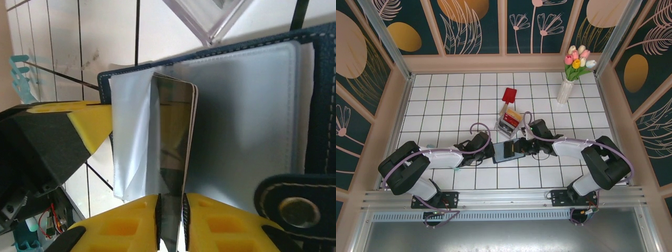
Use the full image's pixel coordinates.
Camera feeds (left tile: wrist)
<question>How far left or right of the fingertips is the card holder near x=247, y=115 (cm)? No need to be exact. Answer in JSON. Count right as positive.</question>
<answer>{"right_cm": 3}</answer>
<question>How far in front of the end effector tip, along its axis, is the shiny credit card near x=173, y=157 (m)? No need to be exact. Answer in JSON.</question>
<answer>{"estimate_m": 0.02}</answer>
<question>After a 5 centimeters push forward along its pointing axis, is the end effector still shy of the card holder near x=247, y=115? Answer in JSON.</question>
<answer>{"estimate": false}</answer>
